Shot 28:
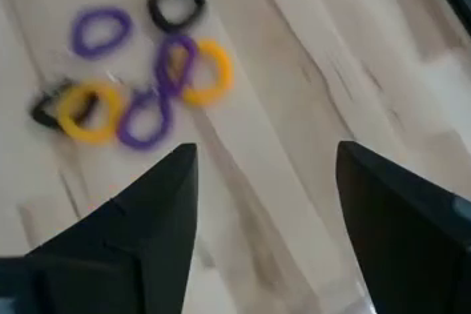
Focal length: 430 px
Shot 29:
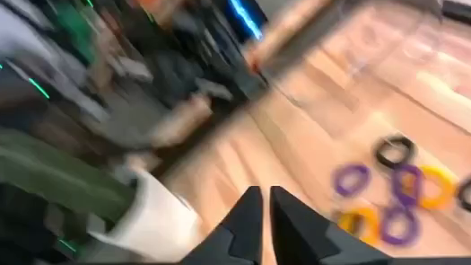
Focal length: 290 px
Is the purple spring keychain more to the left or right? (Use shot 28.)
left
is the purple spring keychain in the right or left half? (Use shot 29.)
right
